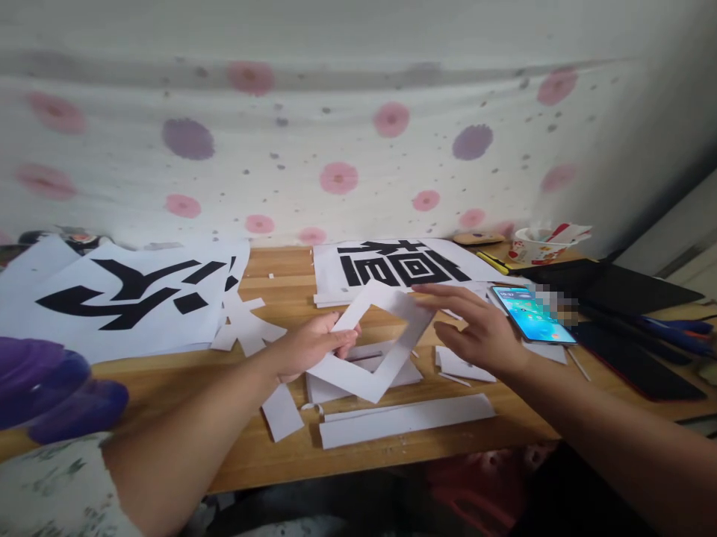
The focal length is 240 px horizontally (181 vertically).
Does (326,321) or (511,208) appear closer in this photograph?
(326,321)

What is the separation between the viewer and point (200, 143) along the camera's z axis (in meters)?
0.450

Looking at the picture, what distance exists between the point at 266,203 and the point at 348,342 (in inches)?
19.42

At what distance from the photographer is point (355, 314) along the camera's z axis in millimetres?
281

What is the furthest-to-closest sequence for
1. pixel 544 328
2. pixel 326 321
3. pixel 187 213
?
pixel 187 213, pixel 544 328, pixel 326 321

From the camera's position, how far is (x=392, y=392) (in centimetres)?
29.6

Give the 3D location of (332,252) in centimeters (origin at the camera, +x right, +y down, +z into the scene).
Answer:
(-7.3, -5.8, 63.7)

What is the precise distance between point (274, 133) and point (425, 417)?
2.167 feet

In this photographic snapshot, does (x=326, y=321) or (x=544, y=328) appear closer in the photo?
(x=326, y=321)

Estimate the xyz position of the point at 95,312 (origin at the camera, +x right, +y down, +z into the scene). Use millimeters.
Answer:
(-461, 102, 388)

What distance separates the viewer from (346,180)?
0.566 meters

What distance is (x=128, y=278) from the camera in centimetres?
47.6

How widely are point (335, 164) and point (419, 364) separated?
55.0 cm

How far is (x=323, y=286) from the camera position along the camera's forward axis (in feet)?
1.615

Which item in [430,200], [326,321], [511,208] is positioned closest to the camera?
[326,321]

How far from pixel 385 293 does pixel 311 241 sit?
1.463 feet

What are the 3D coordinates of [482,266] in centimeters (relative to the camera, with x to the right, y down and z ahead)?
(28.6, -0.5, 56.5)

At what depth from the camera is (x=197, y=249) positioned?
612 millimetres

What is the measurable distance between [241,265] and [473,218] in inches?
26.29

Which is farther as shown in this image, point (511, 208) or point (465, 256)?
point (511, 208)

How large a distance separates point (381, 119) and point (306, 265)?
1.437 ft

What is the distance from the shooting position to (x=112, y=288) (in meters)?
0.436

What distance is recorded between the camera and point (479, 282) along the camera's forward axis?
0.505 meters
